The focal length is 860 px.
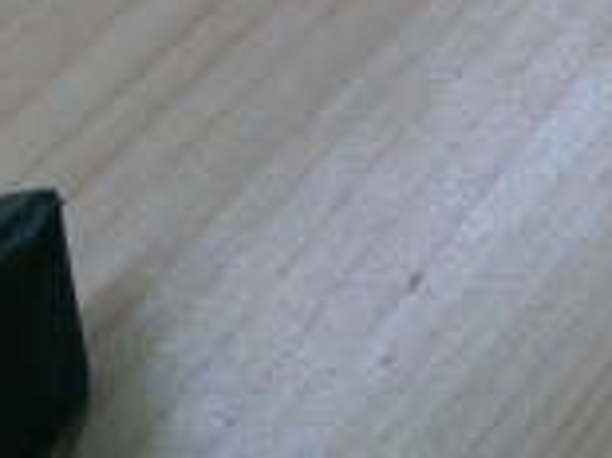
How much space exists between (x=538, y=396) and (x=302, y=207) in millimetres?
36

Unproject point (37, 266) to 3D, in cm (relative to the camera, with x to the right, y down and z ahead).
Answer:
(-2.4, 0.3, 8.2)

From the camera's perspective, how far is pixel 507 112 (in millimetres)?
108

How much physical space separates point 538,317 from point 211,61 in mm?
54

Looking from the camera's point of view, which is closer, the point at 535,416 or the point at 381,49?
the point at 535,416

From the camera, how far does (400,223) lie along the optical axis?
0.341ft

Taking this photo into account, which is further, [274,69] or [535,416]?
[274,69]

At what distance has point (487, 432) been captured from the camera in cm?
9.3

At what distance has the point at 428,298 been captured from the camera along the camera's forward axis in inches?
3.93

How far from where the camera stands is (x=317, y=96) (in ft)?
0.37

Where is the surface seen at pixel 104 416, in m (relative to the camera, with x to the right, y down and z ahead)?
(-0.022, 0.021, 0.100)

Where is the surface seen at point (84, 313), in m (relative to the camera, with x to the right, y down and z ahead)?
(-0.025, 0.010, 0.105)

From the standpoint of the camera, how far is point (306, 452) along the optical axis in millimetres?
95

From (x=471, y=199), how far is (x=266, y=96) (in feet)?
0.10

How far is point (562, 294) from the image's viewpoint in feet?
0.32

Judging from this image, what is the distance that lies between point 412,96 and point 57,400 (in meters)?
0.06

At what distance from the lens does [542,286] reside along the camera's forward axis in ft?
0.32

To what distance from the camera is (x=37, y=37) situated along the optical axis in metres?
0.12
